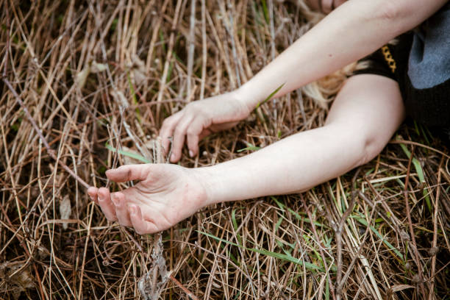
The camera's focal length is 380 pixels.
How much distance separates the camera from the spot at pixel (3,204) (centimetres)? 63.1 centimeters
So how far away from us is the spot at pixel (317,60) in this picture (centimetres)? 59.0 centimeters
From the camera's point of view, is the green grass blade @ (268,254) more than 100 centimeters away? No
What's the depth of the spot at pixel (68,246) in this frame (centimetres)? 60.4 centimeters
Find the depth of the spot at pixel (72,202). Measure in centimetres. 65.6 centimeters
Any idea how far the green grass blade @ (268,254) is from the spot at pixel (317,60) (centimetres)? 30.4 centimeters
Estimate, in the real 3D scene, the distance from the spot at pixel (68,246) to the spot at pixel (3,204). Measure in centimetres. 13.8 centimeters
